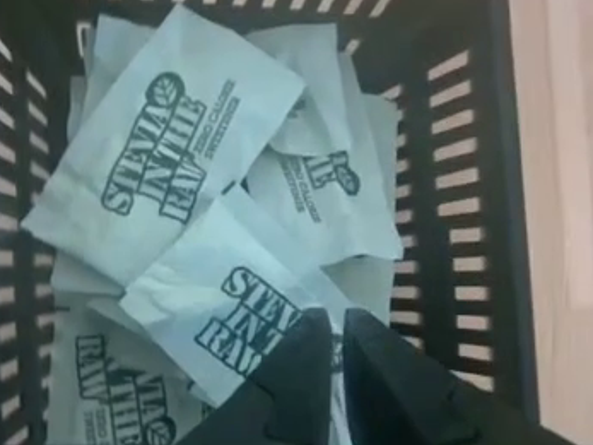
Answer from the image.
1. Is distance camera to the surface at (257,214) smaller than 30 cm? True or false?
True.
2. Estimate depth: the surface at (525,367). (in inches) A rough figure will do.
5 in.
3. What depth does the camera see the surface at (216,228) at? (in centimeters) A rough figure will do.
11 cm.
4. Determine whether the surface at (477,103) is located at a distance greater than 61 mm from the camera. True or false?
True.
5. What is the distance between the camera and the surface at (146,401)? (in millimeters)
119 mm.
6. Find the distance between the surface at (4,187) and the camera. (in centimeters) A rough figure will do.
10 cm.
